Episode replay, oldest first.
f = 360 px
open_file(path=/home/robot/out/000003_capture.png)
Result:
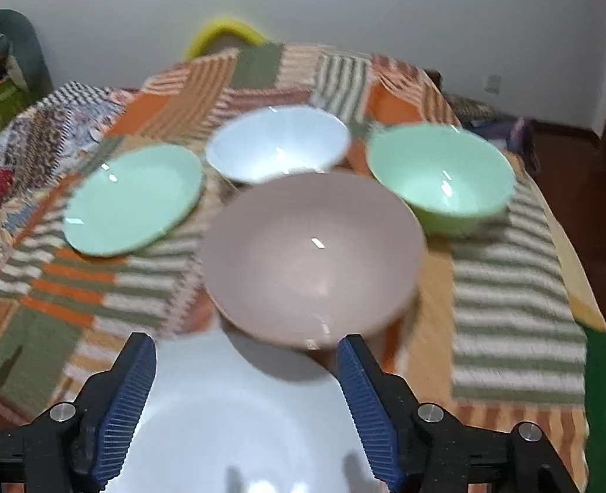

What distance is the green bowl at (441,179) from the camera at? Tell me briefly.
322 mm.
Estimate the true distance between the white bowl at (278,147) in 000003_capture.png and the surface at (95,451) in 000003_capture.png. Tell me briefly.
Roughly 333 mm in a straight line.
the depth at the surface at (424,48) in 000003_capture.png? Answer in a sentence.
That's 1188 mm.
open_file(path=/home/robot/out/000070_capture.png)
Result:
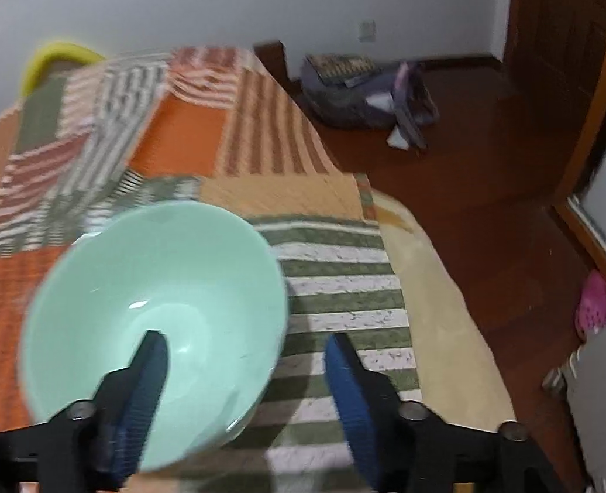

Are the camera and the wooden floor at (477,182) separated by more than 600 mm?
yes
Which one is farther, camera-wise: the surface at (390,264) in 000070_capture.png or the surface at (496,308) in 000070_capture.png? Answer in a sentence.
The surface at (496,308) in 000070_capture.png is further.
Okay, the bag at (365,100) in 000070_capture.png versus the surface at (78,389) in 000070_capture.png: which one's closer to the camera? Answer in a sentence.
The nearer one is the surface at (78,389) in 000070_capture.png.
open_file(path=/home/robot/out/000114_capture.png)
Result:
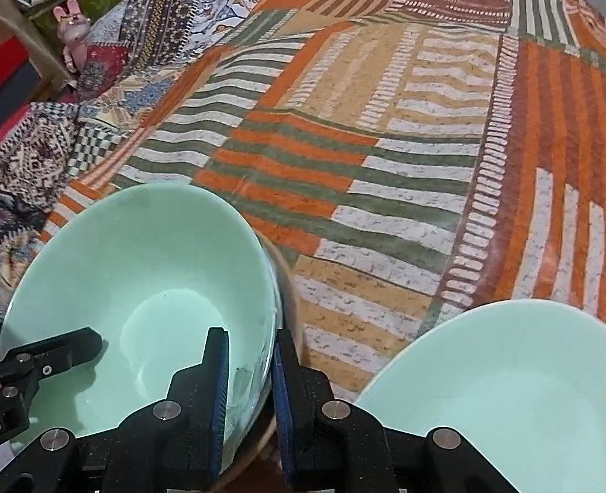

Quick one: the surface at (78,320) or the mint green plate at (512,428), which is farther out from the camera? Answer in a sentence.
The surface at (78,320) is deeper.
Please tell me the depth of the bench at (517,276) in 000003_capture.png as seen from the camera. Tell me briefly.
Roughly 242 mm from the viewpoint.
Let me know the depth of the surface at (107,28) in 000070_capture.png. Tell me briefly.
Depth: 853 mm.
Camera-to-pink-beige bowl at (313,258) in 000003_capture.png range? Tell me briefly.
Roughly 263 mm from the viewpoint.
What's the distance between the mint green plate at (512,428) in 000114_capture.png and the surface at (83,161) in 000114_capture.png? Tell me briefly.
Around 555 mm.
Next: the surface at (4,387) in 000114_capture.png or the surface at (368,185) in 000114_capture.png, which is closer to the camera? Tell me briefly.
The surface at (4,387) in 000114_capture.png, I think.
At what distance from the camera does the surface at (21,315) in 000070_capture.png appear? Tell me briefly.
186 mm, roughly.
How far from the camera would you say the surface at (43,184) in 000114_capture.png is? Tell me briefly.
Close to 454 mm.
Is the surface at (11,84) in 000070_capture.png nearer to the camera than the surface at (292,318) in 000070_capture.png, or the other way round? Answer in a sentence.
The surface at (292,318) in 000070_capture.png is closest.
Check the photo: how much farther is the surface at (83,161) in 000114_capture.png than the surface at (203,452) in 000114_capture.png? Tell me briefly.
Something like 382 mm.
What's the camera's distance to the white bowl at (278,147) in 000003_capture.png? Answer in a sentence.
It's 358 mm away.
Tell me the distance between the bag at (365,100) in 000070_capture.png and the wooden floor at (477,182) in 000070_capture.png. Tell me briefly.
Estimated: 417 mm.
